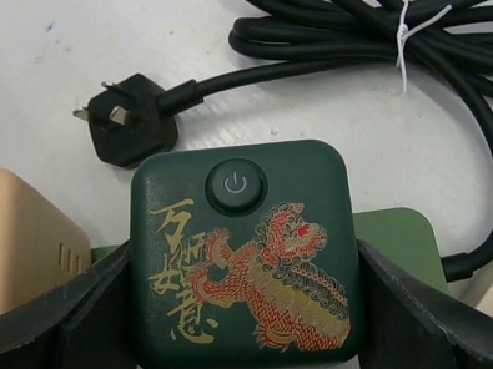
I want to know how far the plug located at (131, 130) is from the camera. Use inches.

8.0

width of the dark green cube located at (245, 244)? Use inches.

2.1

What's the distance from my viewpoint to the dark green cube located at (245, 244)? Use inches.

4.6

